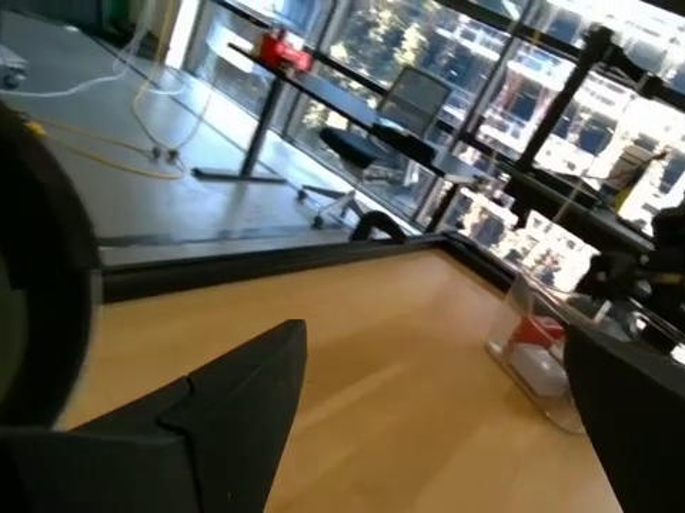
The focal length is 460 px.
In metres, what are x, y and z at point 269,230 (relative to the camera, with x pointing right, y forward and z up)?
(-0.408, 2.676, 0.149)

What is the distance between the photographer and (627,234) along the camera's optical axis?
3.315 ft

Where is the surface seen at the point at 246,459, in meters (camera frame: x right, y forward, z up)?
(-0.016, 0.077, -0.033)

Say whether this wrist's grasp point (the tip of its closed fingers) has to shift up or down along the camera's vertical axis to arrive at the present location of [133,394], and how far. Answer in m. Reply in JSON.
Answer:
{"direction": "down", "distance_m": 0.063}

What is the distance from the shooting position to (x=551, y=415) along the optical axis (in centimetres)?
46.5

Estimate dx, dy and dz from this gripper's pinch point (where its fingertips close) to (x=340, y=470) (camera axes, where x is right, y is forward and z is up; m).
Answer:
(-0.023, 0.192, -0.119)

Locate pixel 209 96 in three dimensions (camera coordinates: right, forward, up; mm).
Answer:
(-1259, 4565, 1532)

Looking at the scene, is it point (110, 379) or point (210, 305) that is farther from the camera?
point (210, 305)

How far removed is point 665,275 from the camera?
1.584ft

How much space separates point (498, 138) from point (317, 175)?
4.781 feet

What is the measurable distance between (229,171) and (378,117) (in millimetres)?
1194

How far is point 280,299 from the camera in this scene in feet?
1.470

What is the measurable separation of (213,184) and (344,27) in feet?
7.204

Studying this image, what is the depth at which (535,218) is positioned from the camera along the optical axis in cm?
113.3

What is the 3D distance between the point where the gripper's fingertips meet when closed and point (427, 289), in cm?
52.3

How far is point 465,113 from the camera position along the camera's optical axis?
3.572 metres

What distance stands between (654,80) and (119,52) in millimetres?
4743

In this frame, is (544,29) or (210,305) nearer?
(210,305)

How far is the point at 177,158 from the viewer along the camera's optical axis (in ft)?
9.772

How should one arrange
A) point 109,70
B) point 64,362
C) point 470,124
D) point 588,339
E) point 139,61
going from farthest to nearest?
point 139,61 → point 109,70 → point 470,124 → point 64,362 → point 588,339

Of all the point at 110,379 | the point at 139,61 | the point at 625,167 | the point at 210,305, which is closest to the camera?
the point at 110,379

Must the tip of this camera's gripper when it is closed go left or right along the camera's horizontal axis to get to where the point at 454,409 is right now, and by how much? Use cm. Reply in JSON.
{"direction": "right", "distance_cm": 8.0}

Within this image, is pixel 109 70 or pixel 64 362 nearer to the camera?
pixel 64 362

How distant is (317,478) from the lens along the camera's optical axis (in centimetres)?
28.8

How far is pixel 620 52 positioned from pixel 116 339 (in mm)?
1250

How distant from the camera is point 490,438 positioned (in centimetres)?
39.3

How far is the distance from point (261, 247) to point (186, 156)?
3.325ft
